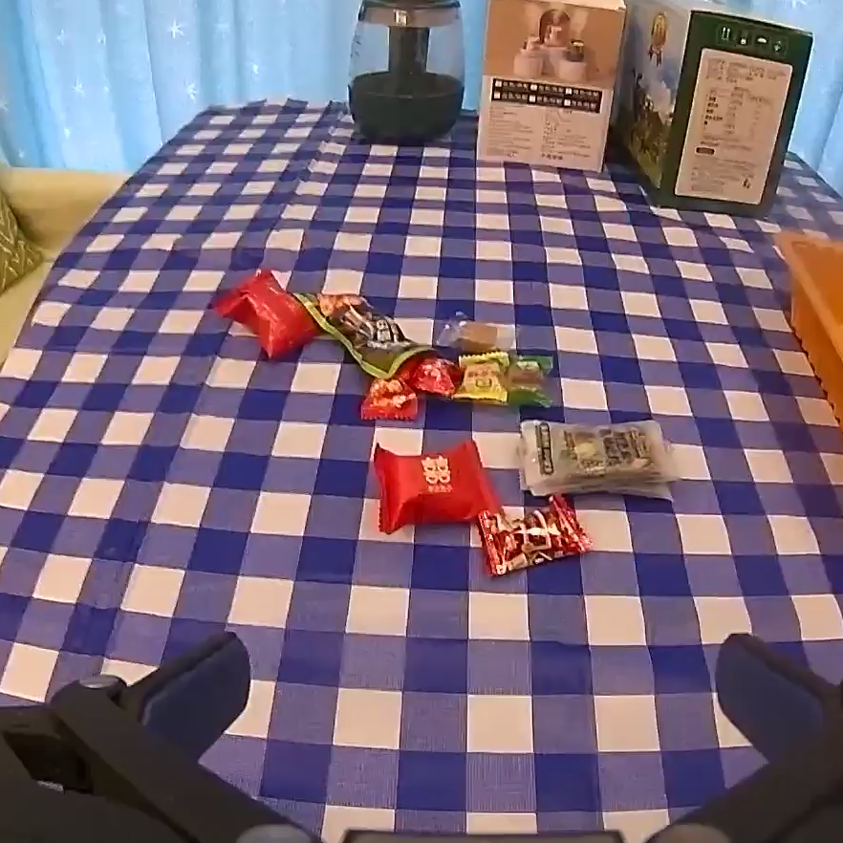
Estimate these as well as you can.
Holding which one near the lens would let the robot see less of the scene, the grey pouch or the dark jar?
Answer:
the dark jar
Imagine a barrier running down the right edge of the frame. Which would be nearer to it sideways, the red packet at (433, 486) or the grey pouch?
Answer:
the grey pouch
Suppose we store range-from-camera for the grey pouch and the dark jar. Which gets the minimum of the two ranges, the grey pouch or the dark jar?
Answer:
the grey pouch
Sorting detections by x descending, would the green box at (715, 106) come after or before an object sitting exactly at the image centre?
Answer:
before
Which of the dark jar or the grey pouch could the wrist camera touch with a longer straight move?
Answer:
the dark jar
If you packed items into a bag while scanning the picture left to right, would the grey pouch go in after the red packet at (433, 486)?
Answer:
yes
